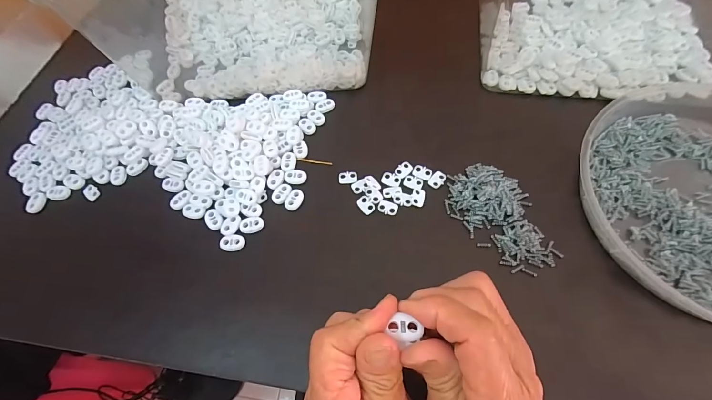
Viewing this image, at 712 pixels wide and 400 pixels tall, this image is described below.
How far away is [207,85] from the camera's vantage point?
1.275ft

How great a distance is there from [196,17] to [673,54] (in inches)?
22.92

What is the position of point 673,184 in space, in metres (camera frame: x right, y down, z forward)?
(0.301, -0.015, 0.316)

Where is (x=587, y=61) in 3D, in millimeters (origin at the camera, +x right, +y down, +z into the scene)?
(264, -158, 380)

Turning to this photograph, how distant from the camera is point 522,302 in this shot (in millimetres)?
281

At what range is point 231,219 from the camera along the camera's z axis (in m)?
0.320

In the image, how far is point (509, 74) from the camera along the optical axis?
1.260 feet

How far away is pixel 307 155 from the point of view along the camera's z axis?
35.5 centimetres

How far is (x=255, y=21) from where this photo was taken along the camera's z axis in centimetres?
42.7

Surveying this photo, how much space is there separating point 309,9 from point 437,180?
0.290 metres

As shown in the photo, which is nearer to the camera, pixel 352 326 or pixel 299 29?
pixel 352 326

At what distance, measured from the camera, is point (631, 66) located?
1.230 ft

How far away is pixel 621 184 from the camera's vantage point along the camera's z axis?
1.024 feet

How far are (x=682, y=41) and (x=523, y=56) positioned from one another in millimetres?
189

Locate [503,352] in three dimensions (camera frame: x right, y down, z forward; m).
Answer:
(0.070, 0.072, 0.159)

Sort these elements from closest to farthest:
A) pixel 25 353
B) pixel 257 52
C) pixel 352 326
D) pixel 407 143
pixel 352 326, pixel 407 143, pixel 257 52, pixel 25 353

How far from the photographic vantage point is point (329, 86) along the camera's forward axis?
394 millimetres

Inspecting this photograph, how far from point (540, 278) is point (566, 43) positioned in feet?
0.956

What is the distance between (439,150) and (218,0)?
34.6 cm

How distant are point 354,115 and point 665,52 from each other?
0.363 metres

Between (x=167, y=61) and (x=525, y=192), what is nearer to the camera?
(x=525, y=192)

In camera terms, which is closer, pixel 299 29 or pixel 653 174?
pixel 653 174

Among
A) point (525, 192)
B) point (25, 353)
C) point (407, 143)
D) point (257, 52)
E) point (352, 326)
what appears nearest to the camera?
point (352, 326)
